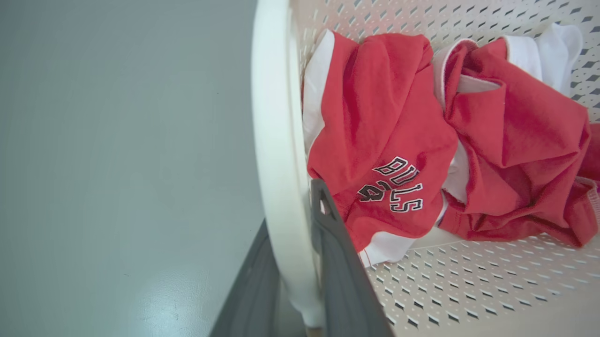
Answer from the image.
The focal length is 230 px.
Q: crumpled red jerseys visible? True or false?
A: True
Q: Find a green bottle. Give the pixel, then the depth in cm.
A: Not visible
